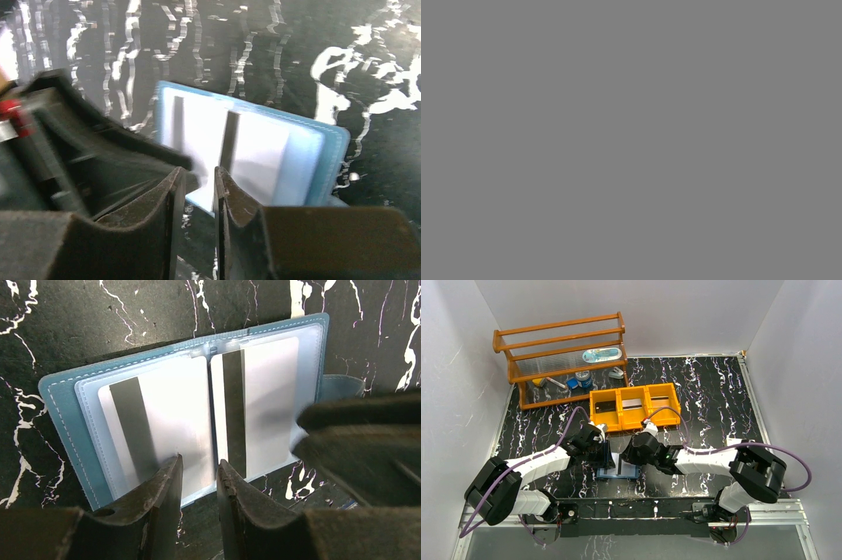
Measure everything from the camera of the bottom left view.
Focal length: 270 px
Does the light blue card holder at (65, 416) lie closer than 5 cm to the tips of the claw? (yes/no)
no
